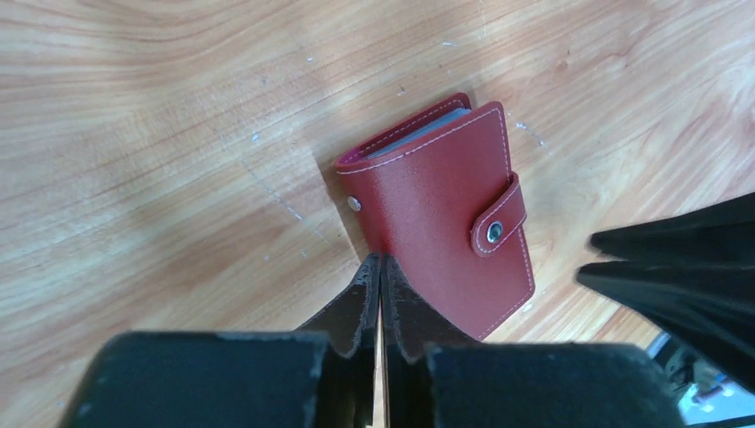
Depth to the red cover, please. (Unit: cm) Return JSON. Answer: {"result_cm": 15.1}
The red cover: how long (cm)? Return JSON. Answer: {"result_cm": 10.8}
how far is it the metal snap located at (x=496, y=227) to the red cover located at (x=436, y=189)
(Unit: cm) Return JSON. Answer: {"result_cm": 3.8}
